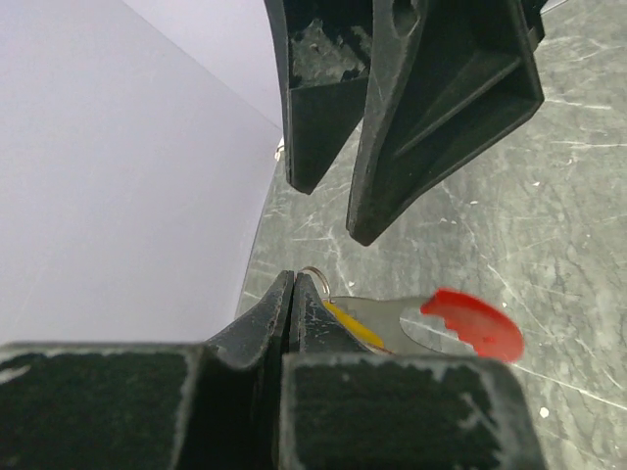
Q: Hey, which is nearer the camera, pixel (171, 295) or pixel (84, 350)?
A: pixel (84, 350)
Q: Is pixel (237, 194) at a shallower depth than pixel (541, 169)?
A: No
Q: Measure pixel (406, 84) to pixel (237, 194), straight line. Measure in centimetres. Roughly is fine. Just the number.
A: 68
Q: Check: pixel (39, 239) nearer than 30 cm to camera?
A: No
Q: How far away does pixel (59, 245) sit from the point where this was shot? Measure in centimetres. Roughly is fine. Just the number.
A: 52
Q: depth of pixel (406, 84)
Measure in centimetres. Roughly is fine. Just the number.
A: 11
